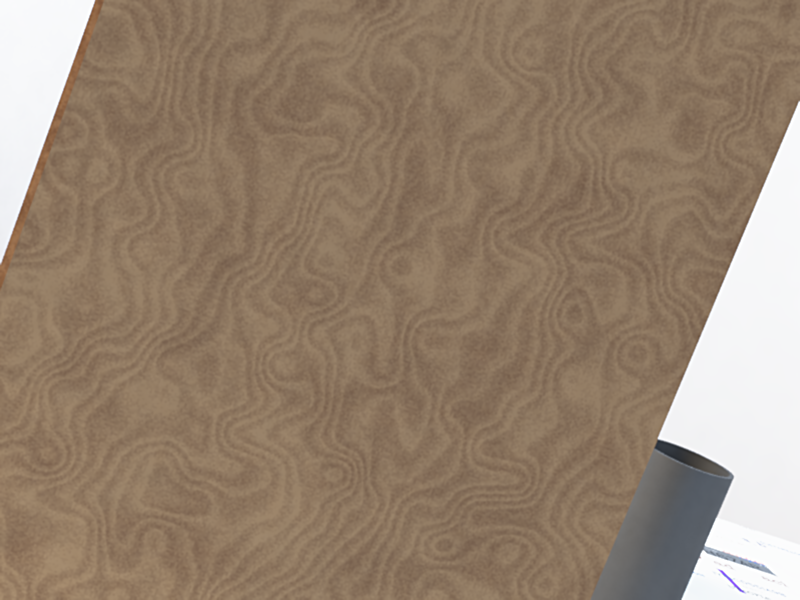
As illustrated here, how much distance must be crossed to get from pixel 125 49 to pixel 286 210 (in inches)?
3.34

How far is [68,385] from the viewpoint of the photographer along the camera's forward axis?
70.2 centimetres

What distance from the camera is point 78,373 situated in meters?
0.702

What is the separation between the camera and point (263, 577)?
727 millimetres

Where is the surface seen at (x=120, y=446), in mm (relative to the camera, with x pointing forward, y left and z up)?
(709, 108, -56)

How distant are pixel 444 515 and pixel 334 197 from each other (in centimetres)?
13.5

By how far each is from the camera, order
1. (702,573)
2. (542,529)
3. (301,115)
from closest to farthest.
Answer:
1. (301,115)
2. (542,529)
3. (702,573)

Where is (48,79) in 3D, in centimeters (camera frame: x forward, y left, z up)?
(472.0, 90.1, 56.6)

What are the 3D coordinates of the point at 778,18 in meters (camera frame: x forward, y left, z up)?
(0.706, -0.145, 0.108)

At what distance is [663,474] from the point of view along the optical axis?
1205 mm

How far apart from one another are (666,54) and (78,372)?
0.837 ft

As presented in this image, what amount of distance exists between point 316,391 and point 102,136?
0.128 metres

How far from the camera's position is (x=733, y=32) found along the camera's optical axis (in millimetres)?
705

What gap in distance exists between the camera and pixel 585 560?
0.741 meters

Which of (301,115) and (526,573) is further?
(526,573)

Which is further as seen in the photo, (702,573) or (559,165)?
(702,573)

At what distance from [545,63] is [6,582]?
0.289 metres

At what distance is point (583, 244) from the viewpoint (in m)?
0.715

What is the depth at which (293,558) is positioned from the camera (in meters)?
0.727

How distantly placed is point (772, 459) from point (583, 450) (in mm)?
4363

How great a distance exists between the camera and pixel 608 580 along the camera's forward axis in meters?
1.221

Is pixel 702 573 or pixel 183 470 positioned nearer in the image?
pixel 183 470

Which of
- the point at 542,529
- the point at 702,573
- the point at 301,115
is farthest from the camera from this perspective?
the point at 702,573
